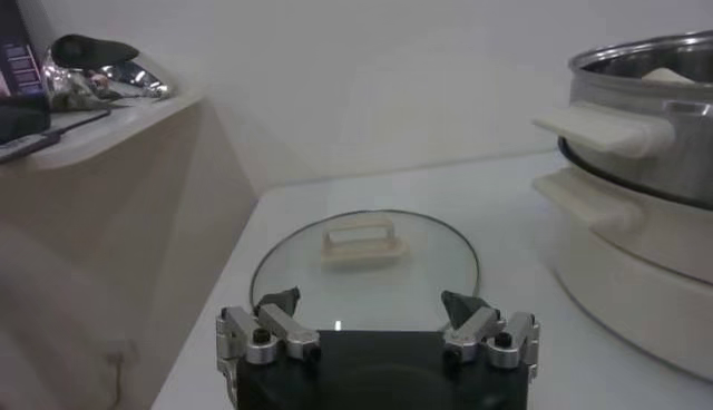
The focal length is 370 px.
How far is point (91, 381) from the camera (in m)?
1.003
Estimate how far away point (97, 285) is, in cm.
84.3
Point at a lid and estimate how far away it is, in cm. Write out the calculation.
Position in the image: (372, 262)
Edges: (256, 270), (478, 270)
Size in the image = 478 - 256 = 222 px
Physical size ~ 28.3 cm
Distance from the camera = focal length * physical size / size in the image = 370 * 28.3 / 222 = 47.2 cm
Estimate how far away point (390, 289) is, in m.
0.425
